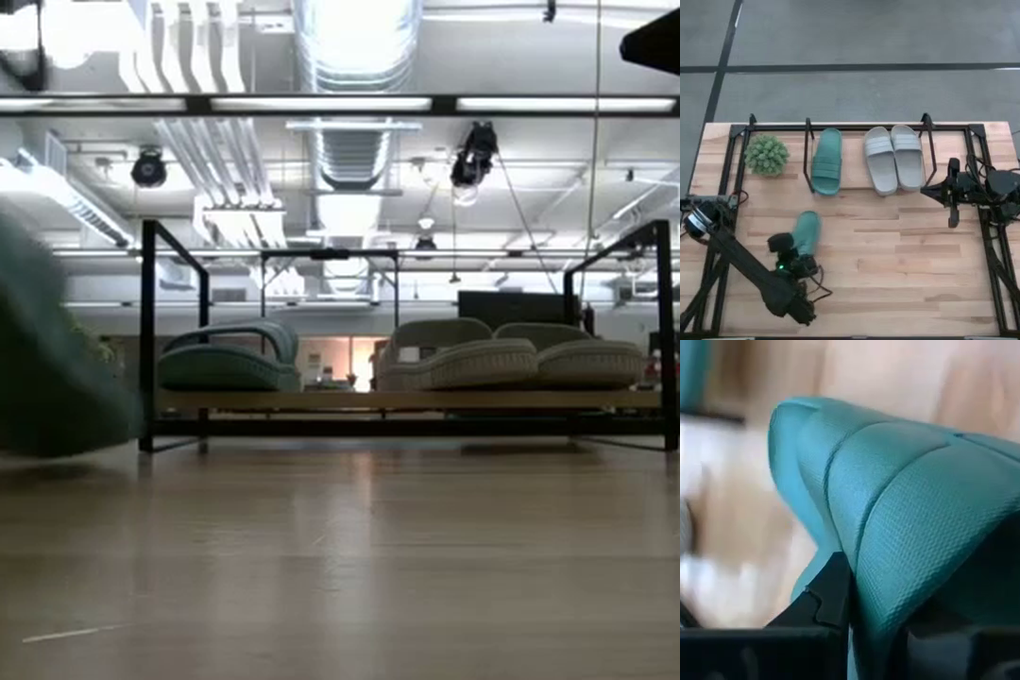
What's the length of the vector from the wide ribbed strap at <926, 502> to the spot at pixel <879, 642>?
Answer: About 3.6 centimetres.
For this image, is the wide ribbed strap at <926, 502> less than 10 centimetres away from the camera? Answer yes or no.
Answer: yes
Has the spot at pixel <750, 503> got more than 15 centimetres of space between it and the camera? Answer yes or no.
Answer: yes
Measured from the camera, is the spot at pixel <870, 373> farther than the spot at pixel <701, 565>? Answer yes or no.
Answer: no
